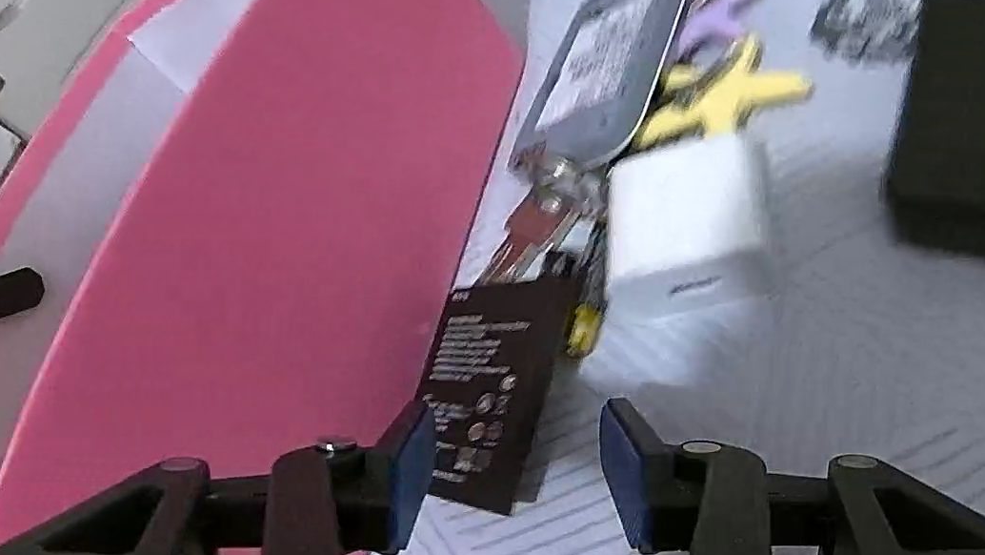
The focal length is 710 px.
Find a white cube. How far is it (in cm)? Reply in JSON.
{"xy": [684, 219], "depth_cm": 17.6}
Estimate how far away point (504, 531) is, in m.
0.18
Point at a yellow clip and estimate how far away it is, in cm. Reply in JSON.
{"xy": [735, 93], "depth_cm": 20.6}
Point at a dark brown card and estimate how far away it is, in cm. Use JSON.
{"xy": [492, 390], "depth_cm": 19.0}
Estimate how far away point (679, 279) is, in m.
0.17
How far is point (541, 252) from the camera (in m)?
0.22
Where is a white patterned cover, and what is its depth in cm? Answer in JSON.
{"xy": [945, 456], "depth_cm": 12.8}
